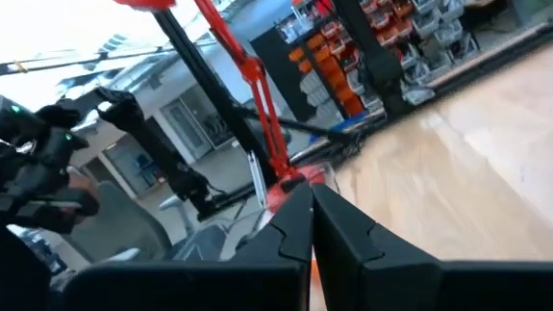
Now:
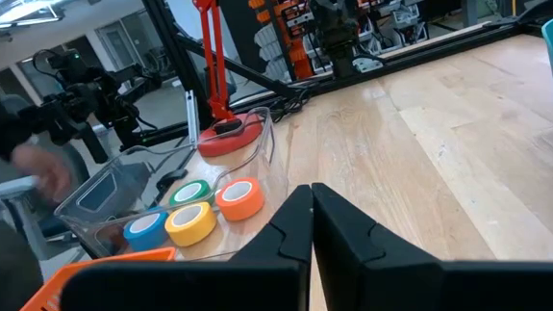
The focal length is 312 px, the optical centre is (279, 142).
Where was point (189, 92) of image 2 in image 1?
[251, 155]
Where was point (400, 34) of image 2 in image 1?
[447, 51]
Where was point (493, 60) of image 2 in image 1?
out of view
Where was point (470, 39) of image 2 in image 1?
[527, 47]
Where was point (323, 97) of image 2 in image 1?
[379, 136]
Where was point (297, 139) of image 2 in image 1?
[362, 183]
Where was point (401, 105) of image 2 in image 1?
[464, 130]
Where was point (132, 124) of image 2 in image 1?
[203, 192]
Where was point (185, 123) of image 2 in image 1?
[250, 184]
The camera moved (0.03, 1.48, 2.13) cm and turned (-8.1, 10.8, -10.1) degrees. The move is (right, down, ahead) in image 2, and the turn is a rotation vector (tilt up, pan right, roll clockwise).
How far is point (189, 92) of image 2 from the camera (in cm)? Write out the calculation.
Same point in image 1: (251, 155)
Lens distortion: small
Without the rotation = (251, 155) rotated by (8.1, -10.8, 10.1) degrees = (192, 100)
Shift in y = 100 − 92 = 8 px, too small to triangulate
Depth ≈ 75.7 cm
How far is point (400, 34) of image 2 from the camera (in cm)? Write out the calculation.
Same point in image 1: (447, 51)
Lens distortion: small
Without the rotation = (447, 51) rotated by (8.1, -10.8, 10.1) degrees = (399, 36)
Shift in y = 36 − 34 = 2 px, too small to triangulate
Depth ≈ 220.0 cm
